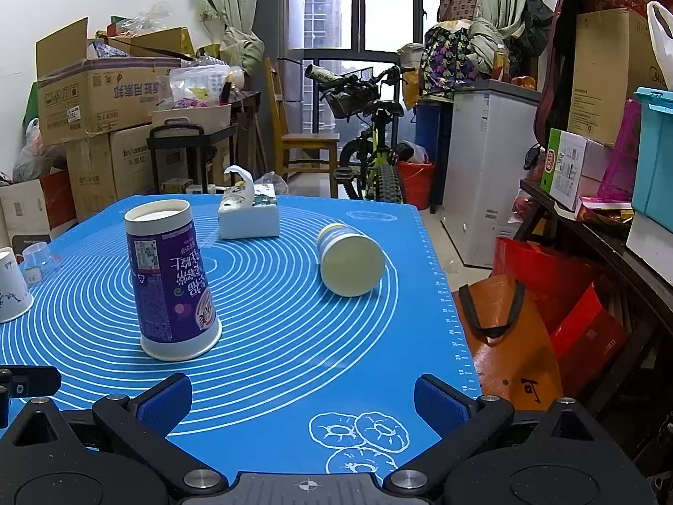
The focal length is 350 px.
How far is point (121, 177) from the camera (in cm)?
89.1
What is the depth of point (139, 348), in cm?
29.3
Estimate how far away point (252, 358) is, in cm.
28.9
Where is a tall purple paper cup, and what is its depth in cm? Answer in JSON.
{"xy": [180, 325], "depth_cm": 27.1}
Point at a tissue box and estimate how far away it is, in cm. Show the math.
Pixel: (239, 217)
Endpoints: (217, 213), (278, 209)
Apparent size = √((278 - 217)² + (213 - 209)²) = 61 px
Real size ≈ 8.7 cm
Depth = focal length × real size / apparent size = 350 × 8.7 / 61 = 49.9 cm
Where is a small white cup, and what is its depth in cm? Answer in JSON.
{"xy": [10, 298], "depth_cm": 31.0}
